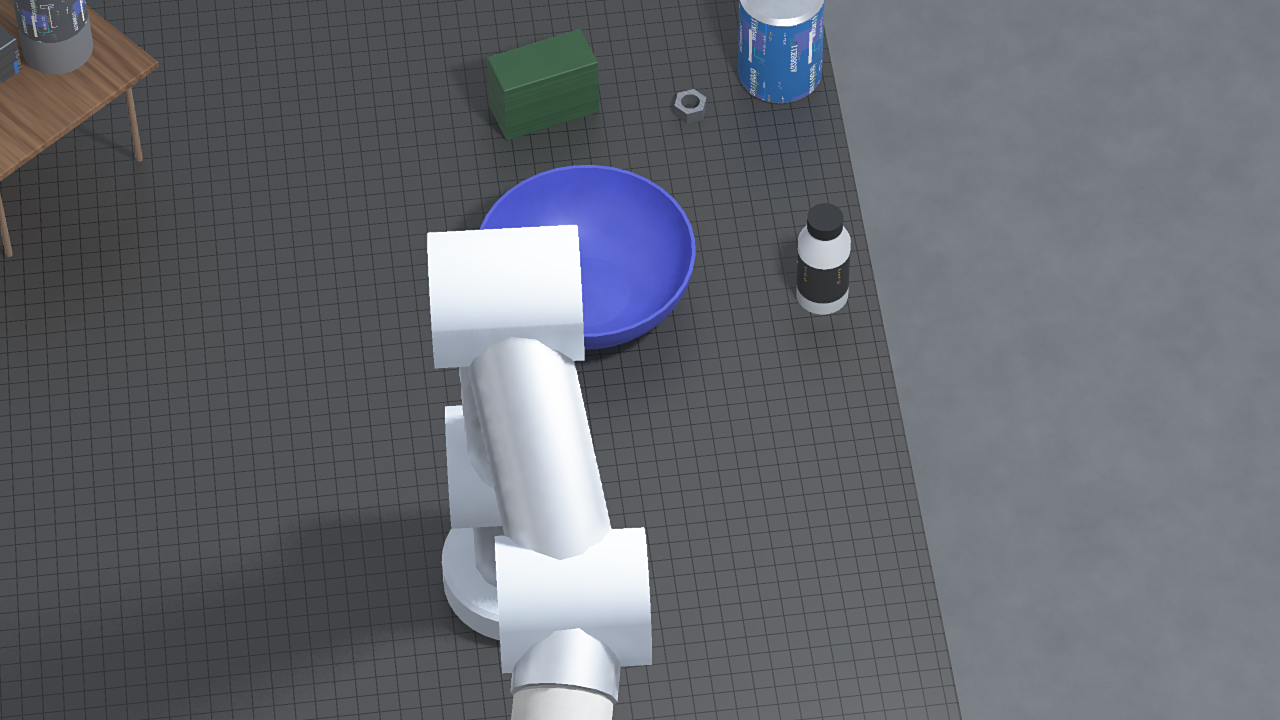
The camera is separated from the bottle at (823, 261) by 353 cm.
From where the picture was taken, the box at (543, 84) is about 367 cm away.
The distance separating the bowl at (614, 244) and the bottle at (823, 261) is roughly 20 cm.
